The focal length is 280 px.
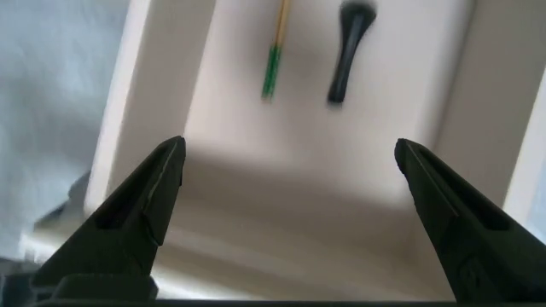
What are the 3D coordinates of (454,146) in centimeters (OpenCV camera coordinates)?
(20.7, -0.9, 31.4)

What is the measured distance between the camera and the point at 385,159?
37.6cm

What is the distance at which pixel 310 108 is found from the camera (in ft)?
1.243

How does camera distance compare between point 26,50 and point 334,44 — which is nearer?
point 334,44

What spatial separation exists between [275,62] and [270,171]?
148 millimetres

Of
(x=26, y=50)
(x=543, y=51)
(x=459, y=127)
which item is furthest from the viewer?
(x=26, y=50)

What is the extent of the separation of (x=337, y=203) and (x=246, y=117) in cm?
17.2

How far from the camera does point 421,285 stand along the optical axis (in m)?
0.290

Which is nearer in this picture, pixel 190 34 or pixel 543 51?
pixel 543 51

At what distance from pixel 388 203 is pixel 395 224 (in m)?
0.030

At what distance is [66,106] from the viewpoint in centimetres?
85.9

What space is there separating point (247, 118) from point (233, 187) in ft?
0.317

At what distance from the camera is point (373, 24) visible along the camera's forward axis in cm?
36.1

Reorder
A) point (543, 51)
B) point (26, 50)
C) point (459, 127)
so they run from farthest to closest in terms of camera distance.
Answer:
point (26, 50), point (459, 127), point (543, 51)

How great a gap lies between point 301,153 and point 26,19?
1.035 meters

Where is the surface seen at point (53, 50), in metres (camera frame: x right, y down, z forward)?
(-0.686, -0.324, 0.858)

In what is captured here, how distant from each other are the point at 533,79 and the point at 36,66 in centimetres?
117.3

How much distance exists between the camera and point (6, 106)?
87.3 centimetres

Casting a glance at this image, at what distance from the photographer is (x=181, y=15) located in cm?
29.7

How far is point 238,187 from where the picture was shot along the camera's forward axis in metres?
0.386

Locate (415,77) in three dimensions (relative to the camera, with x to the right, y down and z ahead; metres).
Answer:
(0.190, -0.102, 0.368)

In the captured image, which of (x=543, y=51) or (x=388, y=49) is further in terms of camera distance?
(x=388, y=49)

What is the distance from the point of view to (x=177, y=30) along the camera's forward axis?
0.296m
